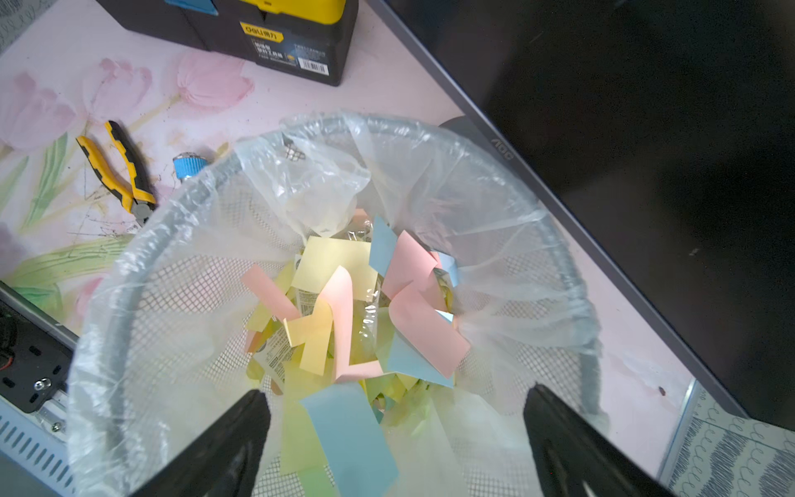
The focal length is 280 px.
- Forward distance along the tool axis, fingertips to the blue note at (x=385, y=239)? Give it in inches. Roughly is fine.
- 7 in.
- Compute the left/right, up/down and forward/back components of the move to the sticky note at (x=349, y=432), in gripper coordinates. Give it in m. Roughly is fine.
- 0.03 m left, 0.10 m down, 0.05 m forward.
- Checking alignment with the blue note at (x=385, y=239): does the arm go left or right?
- Left.
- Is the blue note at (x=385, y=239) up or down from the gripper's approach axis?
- Down.
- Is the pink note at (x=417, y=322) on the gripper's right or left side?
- Right.
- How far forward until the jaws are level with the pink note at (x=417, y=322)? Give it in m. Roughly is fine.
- 0.13 m.
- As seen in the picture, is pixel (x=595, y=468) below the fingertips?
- Yes.
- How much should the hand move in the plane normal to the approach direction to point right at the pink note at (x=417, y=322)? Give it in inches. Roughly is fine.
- 1 in right, 3 in down.
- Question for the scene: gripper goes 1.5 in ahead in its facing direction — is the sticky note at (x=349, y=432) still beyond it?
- Yes.
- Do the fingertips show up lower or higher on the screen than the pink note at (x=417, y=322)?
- Lower.
